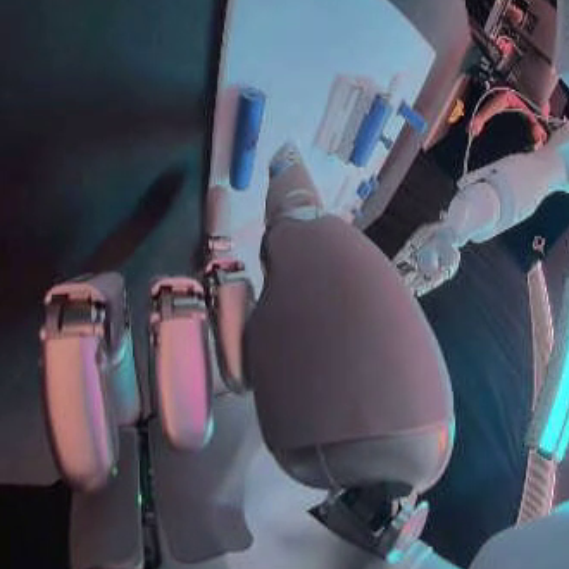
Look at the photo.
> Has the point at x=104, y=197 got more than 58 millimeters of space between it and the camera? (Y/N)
Y.
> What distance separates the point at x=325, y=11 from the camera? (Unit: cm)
10 centimeters.
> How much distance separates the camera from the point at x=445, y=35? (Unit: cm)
24 centimeters.
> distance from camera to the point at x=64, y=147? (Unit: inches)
2 inches.
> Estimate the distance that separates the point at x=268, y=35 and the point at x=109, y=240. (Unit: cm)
12 centimeters.
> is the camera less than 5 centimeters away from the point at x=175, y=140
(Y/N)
N.
